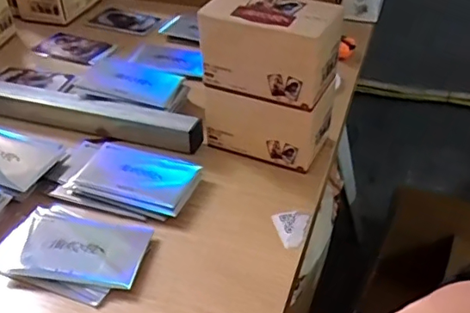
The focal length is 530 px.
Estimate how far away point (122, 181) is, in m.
0.440
